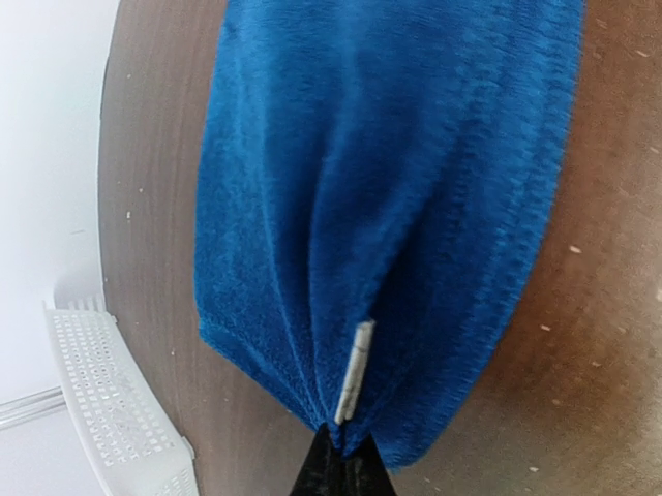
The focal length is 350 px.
Input: Quick one: depth of the cloth at pixel 383,186, in centimeters? Answer in a sentence.
Output: I'd say 10 cm.
Input: The white label at pixel 355,370 closer than 4 cm to the lens?
Output: no
Input: What's the depth to the spot at pixel 629,155, in centimeters? Tell me briefly.
Output: 6 cm, roughly.
